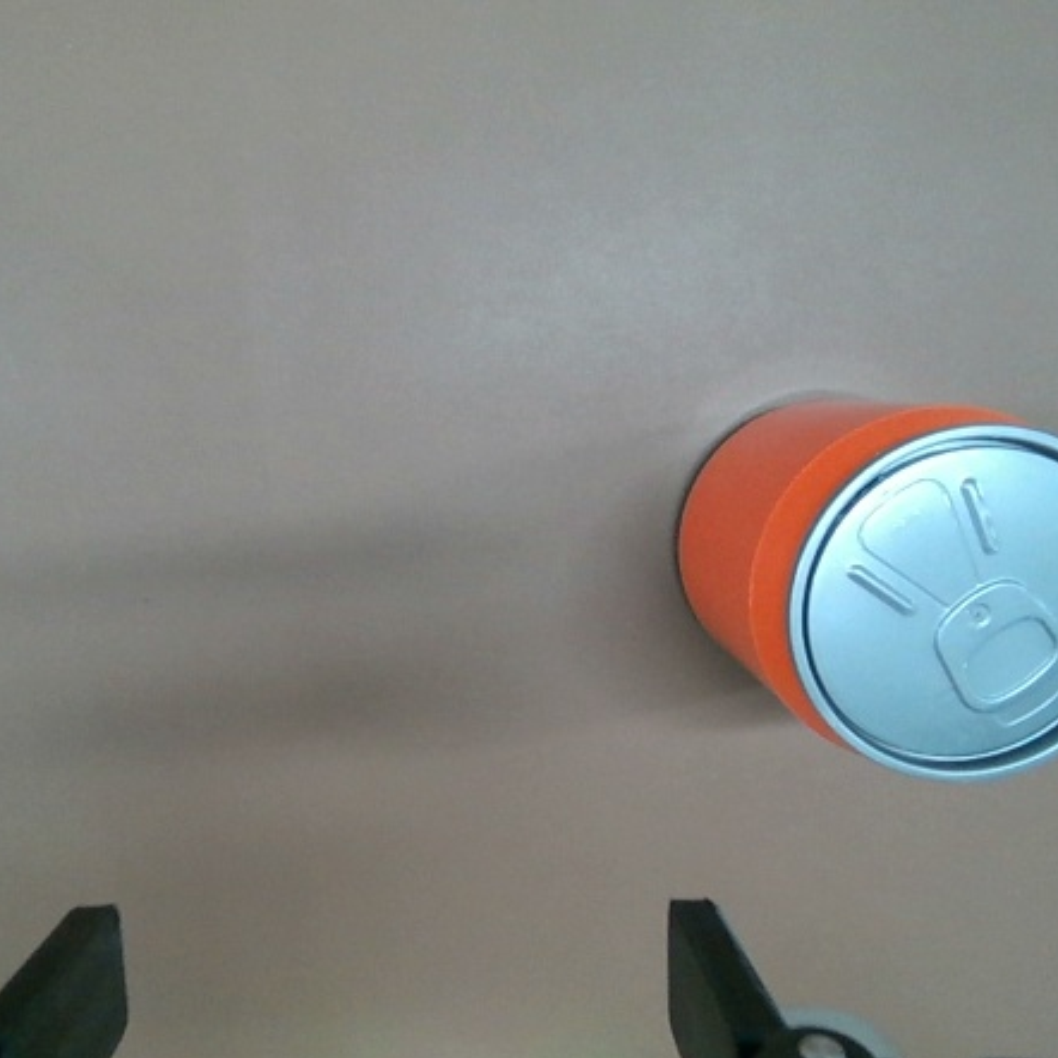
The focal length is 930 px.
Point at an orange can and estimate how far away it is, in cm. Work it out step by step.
Location: (934, 575)
Opposite edges: (840, 744), (991, 410)
Span in the image = √((991 - 840)² + (744 - 410)²) = 367 px
True span ≈ 16.4 cm
Distance from the camera = focal length × true span / span in the image = 930 × 16.4 / 367 = 41.6 cm
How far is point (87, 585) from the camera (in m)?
0.64
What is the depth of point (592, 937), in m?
0.68
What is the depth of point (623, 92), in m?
0.56
